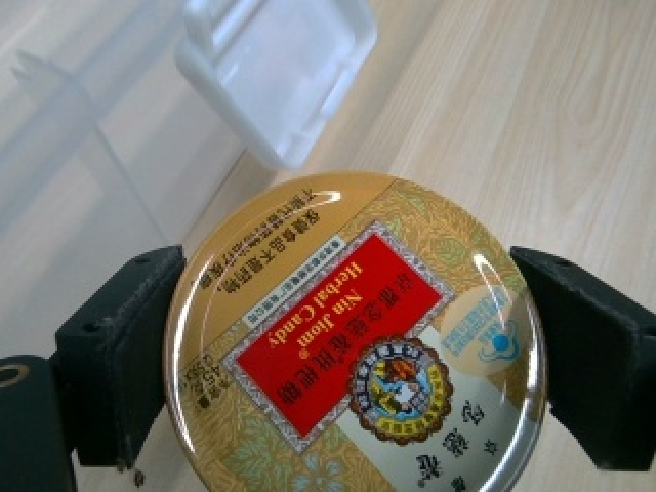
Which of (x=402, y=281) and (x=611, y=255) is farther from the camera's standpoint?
(x=611, y=255)

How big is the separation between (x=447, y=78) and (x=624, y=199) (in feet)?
0.329

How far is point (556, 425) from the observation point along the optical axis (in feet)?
0.551

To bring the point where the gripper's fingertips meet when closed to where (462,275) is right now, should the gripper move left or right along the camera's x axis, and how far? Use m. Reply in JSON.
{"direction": "right", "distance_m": 0.020}

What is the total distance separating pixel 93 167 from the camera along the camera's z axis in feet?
0.627

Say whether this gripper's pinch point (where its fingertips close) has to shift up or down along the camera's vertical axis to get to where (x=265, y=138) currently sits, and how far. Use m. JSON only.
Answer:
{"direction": "up", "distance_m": 0.039}

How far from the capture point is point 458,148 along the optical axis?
0.697 ft

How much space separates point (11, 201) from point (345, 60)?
15.0cm

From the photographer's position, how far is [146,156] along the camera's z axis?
0.196 meters

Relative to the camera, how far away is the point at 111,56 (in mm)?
215

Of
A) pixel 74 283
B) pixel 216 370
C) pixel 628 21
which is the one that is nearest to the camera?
pixel 216 370

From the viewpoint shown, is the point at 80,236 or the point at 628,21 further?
the point at 628,21

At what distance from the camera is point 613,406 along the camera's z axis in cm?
7.2

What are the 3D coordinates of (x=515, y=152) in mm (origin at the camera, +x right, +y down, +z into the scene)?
(88, -44, 215)

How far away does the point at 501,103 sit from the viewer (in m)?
0.226

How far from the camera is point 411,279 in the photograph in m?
0.080

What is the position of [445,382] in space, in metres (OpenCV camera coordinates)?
(0.020, 0.023, 0.076)

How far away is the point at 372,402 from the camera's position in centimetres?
7.4

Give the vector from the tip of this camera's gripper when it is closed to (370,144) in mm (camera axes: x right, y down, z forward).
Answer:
(16, -55, 95)

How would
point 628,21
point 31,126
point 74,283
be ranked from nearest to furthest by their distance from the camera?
point 74,283 < point 31,126 < point 628,21

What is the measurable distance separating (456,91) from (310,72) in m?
0.106

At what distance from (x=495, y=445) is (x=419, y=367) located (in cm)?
1.7

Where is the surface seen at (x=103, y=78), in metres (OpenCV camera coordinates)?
(-0.109, -0.081, 0.210)

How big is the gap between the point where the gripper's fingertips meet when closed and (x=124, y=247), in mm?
109

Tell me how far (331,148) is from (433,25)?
0.329ft

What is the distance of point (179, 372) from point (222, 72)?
0.257ft
